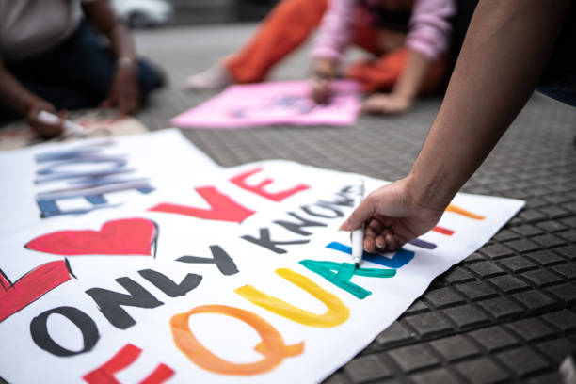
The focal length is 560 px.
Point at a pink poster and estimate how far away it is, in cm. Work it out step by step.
Location: (274, 106)
Edge pixels: (170, 121), (359, 101)
Size in pixels = √((359 − 170)² + (121 − 101)²) = 190 px
Actual size ≈ 55.0 cm
Depth = focal length × actual size / size in pixels = 560 × 55.0 / 190 = 162.1 cm
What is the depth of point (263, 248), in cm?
83.4
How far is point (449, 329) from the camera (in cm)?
68.0
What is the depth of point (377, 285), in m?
0.743
